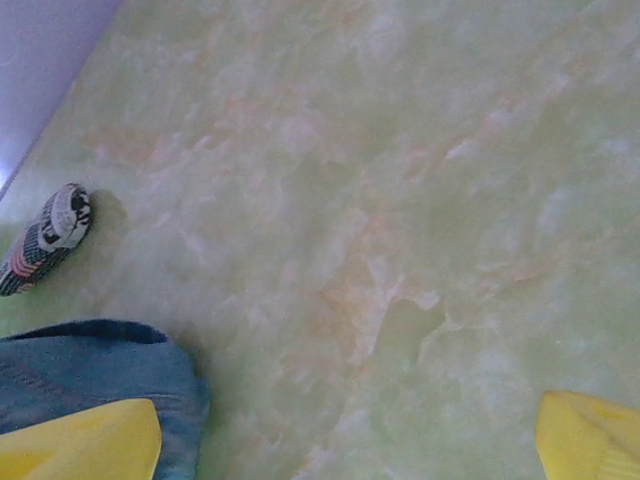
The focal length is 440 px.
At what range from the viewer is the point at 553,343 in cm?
18.4

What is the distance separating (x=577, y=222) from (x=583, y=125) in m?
0.043

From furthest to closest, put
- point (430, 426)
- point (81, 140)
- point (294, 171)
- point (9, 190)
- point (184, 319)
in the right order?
point (9, 190)
point (81, 140)
point (184, 319)
point (294, 171)
point (430, 426)

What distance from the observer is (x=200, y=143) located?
34.3cm

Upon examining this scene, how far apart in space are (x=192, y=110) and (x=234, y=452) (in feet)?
0.830

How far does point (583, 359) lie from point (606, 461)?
0.416 ft

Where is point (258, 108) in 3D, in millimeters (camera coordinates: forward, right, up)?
(309, -43, 91)

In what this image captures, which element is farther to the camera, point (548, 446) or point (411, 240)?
point (411, 240)

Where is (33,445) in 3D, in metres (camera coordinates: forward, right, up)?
(0.073, -0.047, -0.034)

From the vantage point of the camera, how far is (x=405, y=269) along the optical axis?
22.9cm

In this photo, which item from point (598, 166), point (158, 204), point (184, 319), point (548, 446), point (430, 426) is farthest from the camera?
point (158, 204)

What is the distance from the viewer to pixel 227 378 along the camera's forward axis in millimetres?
297

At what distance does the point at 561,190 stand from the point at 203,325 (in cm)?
24.3

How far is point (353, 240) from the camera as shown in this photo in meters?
0.251

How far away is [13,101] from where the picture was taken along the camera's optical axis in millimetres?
495

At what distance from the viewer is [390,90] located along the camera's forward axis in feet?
0.810

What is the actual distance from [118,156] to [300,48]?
0.703 ft

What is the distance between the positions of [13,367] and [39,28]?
1.151 feet

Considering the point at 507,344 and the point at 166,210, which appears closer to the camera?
the point at 507,344

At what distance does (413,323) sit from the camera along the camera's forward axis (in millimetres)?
223

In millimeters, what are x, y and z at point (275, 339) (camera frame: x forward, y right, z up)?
(277, -28, -62)

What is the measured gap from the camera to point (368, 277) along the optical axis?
0.796 ft
